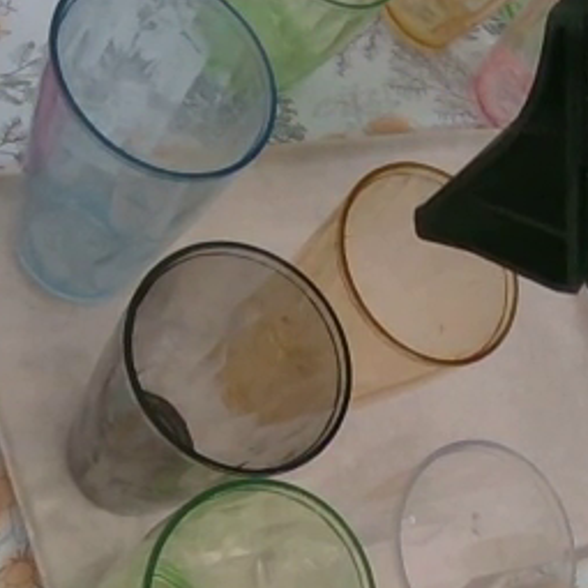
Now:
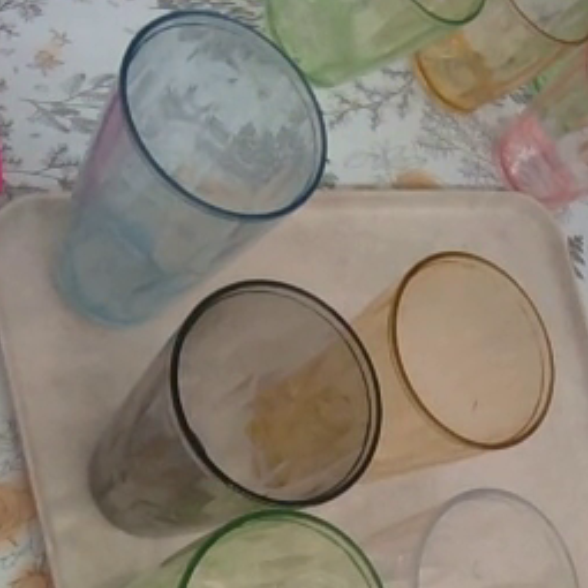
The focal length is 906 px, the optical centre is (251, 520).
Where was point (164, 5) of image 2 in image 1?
out of view
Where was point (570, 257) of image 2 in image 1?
hidden
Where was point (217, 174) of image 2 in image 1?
[168, 134]
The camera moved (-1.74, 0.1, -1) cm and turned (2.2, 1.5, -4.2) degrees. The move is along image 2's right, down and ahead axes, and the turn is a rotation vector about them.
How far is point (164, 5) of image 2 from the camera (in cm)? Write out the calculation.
Same point in image 1: out of view, so can't triangulate
Depth by eye ≈ 49.7 cm
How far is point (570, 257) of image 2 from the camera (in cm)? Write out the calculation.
Same point in image 1: hidden, so can't triangulate
Depth by eye ≈ 59.5 cm
